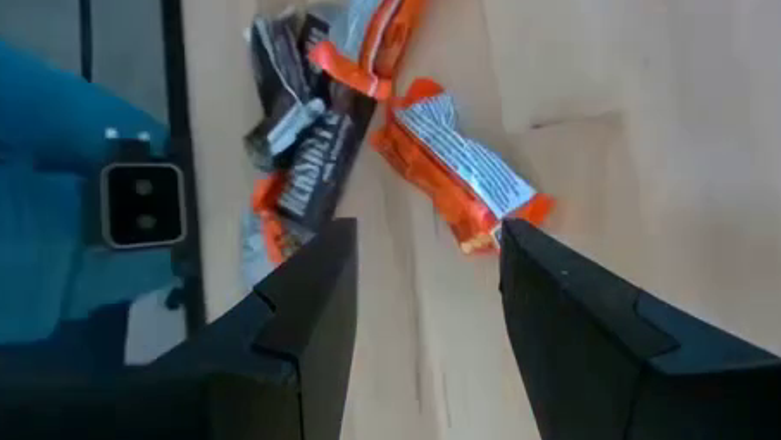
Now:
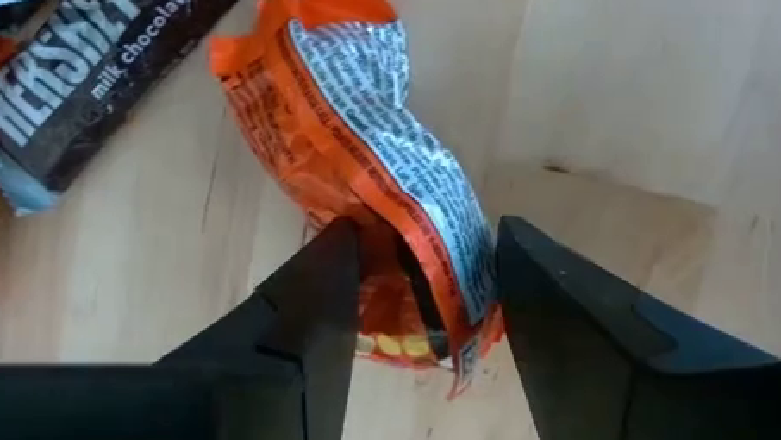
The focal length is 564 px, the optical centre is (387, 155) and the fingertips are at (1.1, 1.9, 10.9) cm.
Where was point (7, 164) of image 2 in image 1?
[297, 227]
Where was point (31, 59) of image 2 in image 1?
[296, 173]
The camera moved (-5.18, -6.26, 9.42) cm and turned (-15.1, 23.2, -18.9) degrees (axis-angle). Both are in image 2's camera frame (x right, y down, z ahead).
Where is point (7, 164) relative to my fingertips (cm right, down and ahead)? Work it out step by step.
Same point in image 1: (297, 227)
Lens distortion: small
Without the rotation = (297, 227) rotated by (15.1, -23.2, 18.9) degrees = (36, -5)
Shift in y = -5 - 164 = -169 px
Pixels from centre = -5 - 155 = -160 px
Depth = (focal length × move down - pixels from centre × move ahead) / shift = (564 × (-6.26) - (-160) × 9.42) / (-169) = (-3530.64 - (-1507.2)) / (-169) = -2023.44 / (-169) = 12.0 cm
Right of the camera = (x - centre x) × depth / focal length = (7 - 387) × 12.0 / 564 = -8.1 cm
Down from the camera = (y - centre y) × depth / focal length = (164 - 155) × 12.0 / 564 = 0.2 cm
From the fingertips = (right, down, depth) - fingertips = (-8.1, 0.2, 12.0) - (1.1, 1.9, 10.9) = (-9.2, -1.7, 1.1) cm
Between the fingers? no
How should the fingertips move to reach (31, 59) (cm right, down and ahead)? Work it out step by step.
Same point in image 1: (296, 173)
Lens distortion: small
Without the rotation = (296, 173) rotated by (15.1, -23.2, 18.9) degrees = (51, -68)
Shift in y = -68 - 59 = -127 px
Pixels from centre = -68 - 155 = -223 px
Depth = (focal length × move down - pixels from centre × move ahead) / shift = (564 × (-6.26) - (-223) × 9.42) / (-127) = (-3530.64 - (-2100.66)) / (-127) = -1429.98 / (-127) = 11.3 cm
Right of the camera = (x - centre x) × depth / focal length = (31 - 387) × 11.3 / 564 = -7.1 cm
Down from the camera = (y - centre y) × depth / focal length = (59 - 155) × 11.3 / 564 = -1.9 cm
From the fingertips = (right, down, depth) - fingertips = (-7.1, -1.9, 11.3) - (1.1, 1.9, 10.9) = (-8.2, -3.8, 0.4) cm
Between the fingers? no
